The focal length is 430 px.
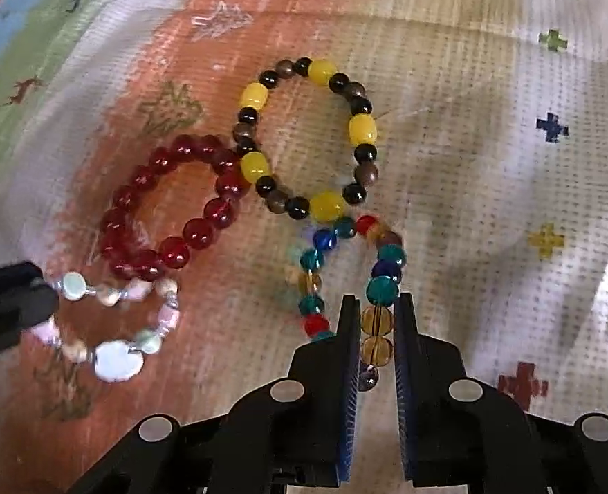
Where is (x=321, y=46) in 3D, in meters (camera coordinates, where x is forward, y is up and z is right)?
(0.203, 0.103, 0.006)

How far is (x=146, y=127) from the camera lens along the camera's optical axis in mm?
209

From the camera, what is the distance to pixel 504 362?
0.140 meters

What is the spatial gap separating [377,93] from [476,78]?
49 mm

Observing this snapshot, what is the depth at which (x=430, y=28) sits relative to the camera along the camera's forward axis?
7.53 inches

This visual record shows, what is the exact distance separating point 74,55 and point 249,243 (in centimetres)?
19.8

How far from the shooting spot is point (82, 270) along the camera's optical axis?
7.43 inches

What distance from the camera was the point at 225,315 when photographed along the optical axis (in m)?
0.169

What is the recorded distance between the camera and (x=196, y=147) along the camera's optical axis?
7.60 inches

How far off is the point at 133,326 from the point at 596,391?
19.0 centimetres

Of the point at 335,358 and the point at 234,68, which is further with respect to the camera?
the point at 234,68

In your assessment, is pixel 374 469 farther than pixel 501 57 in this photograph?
No

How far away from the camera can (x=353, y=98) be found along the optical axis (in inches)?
7.18

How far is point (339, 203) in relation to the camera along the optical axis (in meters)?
0.170

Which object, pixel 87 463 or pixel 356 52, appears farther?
pixel 356 52

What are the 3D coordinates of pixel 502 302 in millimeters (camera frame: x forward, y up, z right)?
(147, -22, 74)

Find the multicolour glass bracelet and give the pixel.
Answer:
(385,269)
